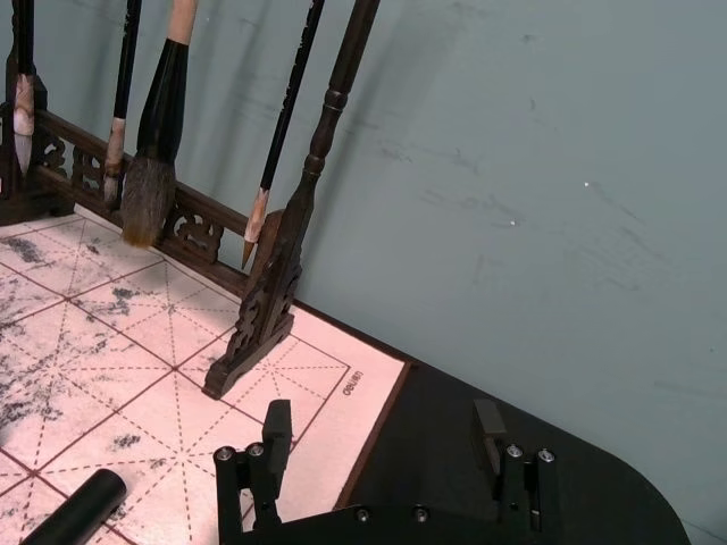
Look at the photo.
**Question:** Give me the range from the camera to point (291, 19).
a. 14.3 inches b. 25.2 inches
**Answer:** a

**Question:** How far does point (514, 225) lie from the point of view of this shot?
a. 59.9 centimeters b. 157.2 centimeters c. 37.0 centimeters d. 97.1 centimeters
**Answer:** c

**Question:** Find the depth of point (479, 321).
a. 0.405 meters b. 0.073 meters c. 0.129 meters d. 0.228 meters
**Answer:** a

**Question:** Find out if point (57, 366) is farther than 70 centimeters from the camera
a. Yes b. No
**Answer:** b

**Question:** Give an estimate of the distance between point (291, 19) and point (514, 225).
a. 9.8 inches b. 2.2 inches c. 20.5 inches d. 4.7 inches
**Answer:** a

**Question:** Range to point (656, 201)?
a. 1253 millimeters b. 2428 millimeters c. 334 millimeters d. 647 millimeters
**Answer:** c

